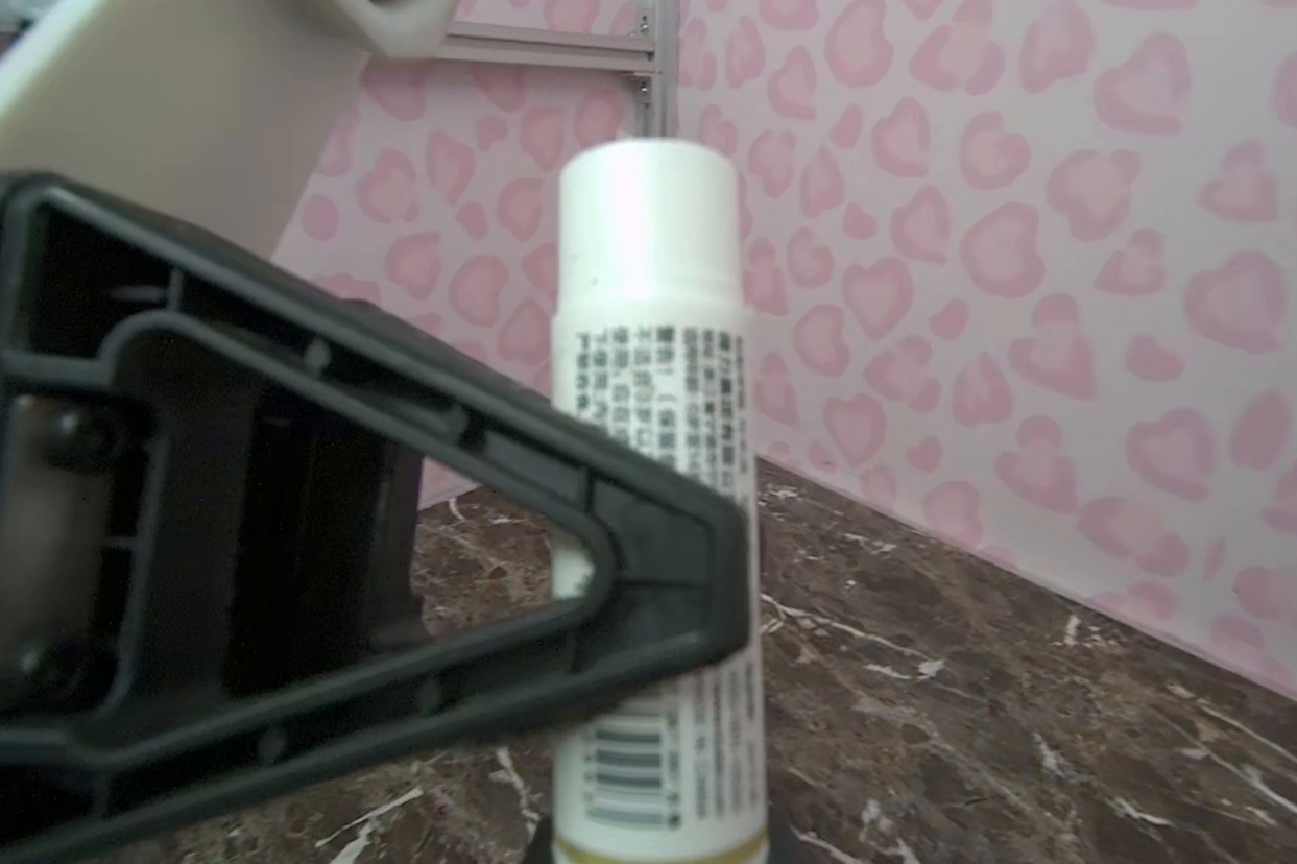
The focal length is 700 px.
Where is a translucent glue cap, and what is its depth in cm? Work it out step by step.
Pixel: (648, 193)
Opposite edges: (559, 222), (739, 222)
Apparent size = 739 - 559 = 180 px
True size ≈ 2.2 cm
Distance = focal length × true size / apparent size = 700 × 2.2 / 180 = 8.6 cm
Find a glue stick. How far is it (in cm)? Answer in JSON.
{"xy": [662, 841], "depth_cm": 7.1}
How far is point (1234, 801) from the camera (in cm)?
40.3
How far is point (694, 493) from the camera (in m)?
0.07
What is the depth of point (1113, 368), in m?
0.55
